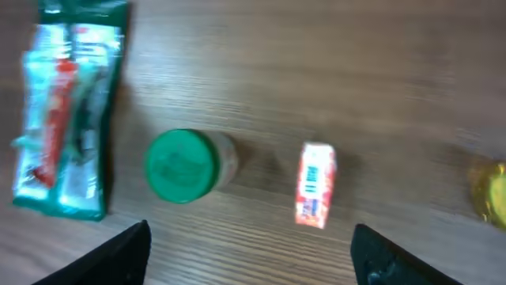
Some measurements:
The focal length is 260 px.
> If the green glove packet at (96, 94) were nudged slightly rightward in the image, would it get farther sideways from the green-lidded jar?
no
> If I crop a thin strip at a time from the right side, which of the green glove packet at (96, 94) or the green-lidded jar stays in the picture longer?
the green glove packet
